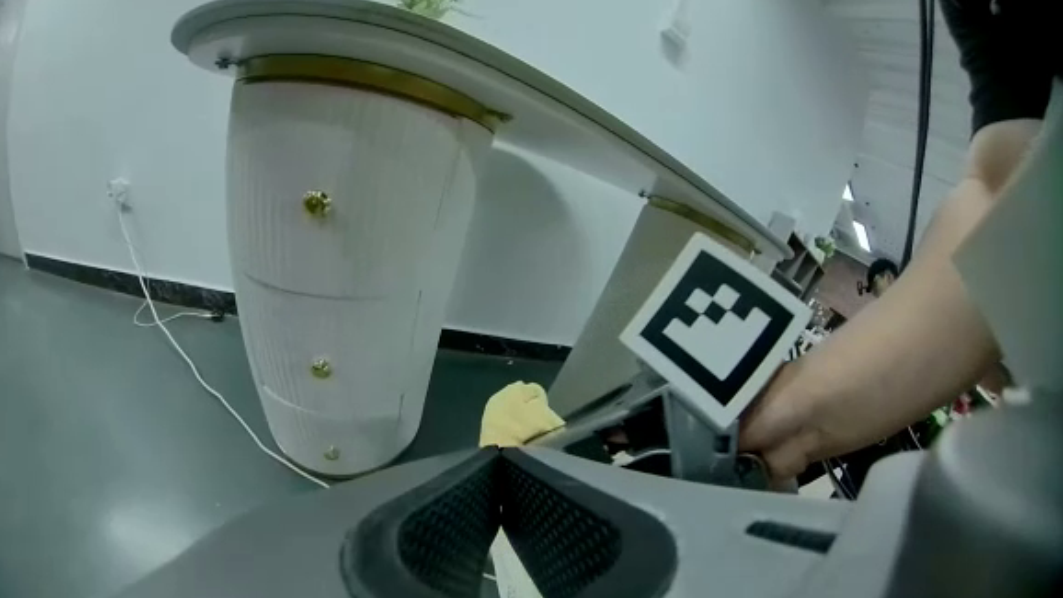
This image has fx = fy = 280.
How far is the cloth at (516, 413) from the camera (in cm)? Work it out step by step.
Real size ≈ 5.9 cm
Edge pixels: (482, 429), (548, 400)
Size in pixels = √((548 - 482)² + (429 - 400)²) = 72 px
Depth = focal length × real size / size in pixels = 280 × 5.9 / 72 = 22.9 cm
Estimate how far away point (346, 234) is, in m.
0.268
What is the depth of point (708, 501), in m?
0.049
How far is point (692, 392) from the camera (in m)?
0.103
